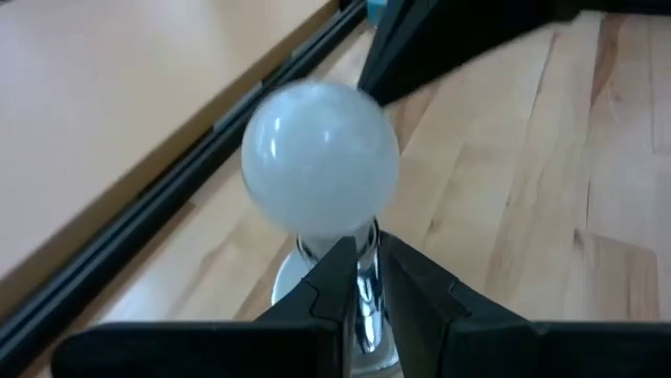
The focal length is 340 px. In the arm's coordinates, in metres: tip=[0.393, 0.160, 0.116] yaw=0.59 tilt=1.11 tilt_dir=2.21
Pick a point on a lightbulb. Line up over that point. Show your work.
Lightbulb: pixel (319, 158)
Going straight down, the gripper lands at: (377, 357)
Gap right in the picture: about -0.013 m
Gap up in the picture: about 0.017 m
Picture right, in the arm's axes = (cos(yaw), sin(yaw)) = (cos(0.59), sin(0.59)) = (0.831, 0.556)
Picture up, in the arm's axes = (-sin(yaw), cos(yaw)) = (-0.556, 0.831)
Move = gap right * picture right + gap up * picture up = -0.013 * (0.831, 0.556) + 0.017 * (-0.556, 0.831) = (-0.020, 0.007) m
Target = tip + move = (0.393, 0.160) + (-0.020, 0.007) = (0.373, 0.167) m
Length of the move = sqrt((-0.020)^2 + 0.007^2) = 0.021 m
Lined up to begin with (within 0.02 m)? 0.021 >= 0.02, so no
